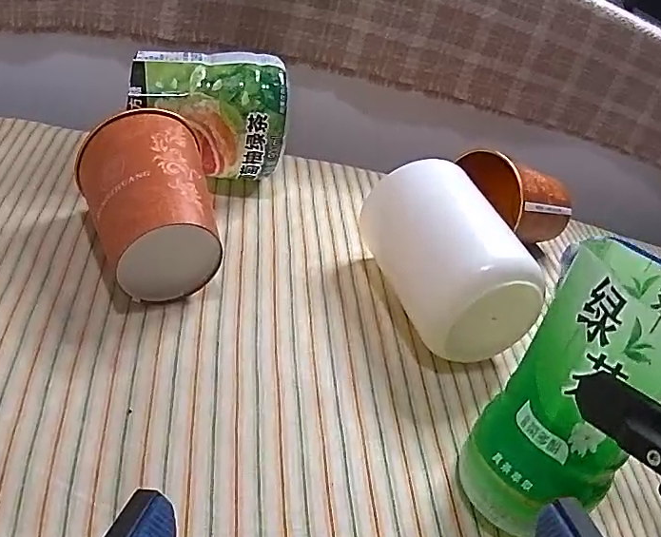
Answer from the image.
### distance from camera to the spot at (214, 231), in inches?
10.6

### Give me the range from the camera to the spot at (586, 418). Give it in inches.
7.1

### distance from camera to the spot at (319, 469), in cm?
23.0

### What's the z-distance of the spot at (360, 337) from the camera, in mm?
301

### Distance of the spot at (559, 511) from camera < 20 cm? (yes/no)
yes

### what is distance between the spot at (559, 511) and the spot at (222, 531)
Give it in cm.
13.6

